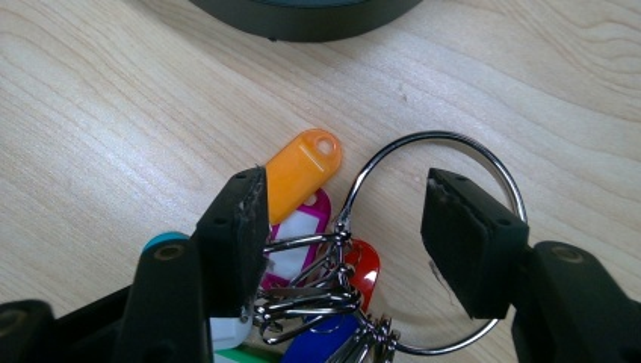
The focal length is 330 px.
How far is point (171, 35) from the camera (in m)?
0.14
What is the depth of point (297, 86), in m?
0.14
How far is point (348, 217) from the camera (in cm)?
13.5
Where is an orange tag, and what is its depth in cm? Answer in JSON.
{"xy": [306, 162], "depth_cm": 13.3}
